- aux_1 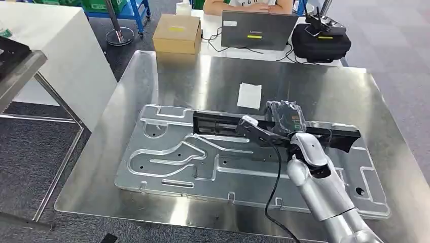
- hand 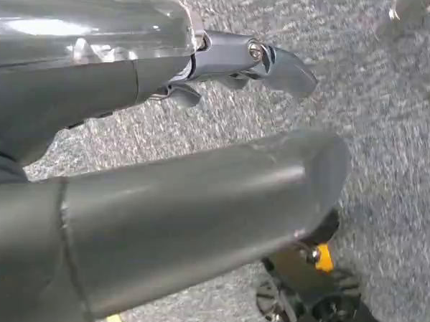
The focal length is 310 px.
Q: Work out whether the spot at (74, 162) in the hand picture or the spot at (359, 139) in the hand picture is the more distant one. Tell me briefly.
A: I'd go with the spot at (74, 162) in the hand picture.
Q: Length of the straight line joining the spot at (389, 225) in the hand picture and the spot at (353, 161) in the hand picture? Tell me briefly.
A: Somewhere around 5.5 cm.
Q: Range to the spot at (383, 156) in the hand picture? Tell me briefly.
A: I'd say 20.8 cm.
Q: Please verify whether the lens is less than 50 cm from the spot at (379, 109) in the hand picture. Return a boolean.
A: true
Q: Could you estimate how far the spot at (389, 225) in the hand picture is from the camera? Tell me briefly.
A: 21.5 cm, roughly.
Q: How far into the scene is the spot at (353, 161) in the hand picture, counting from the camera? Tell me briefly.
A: It's 21.5 cm away.
